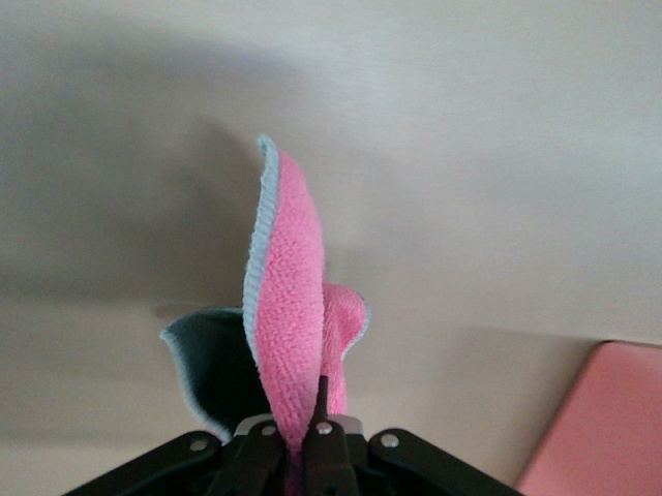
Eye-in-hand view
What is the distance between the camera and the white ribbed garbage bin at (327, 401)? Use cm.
There isn't a white ribbed garbage bin in this view.
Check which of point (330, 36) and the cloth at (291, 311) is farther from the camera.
Point (330, 36)
